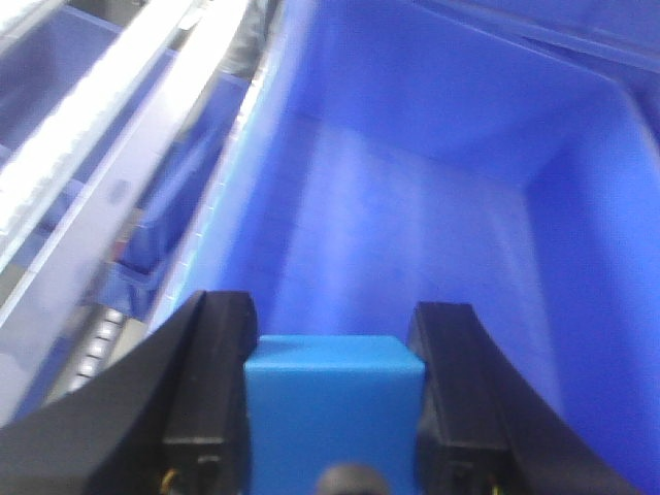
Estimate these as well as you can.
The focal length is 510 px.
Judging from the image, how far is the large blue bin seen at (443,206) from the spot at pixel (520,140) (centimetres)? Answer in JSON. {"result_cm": 11.3}
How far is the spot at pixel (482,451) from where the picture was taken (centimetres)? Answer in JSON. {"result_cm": 7.2}
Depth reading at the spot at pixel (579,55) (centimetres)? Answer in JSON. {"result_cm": 50.6}
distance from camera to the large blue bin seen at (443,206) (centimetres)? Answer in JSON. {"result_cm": 57.4}
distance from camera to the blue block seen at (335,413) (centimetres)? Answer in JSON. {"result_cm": 9.5}
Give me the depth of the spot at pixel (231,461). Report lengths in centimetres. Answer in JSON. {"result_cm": 8.0}
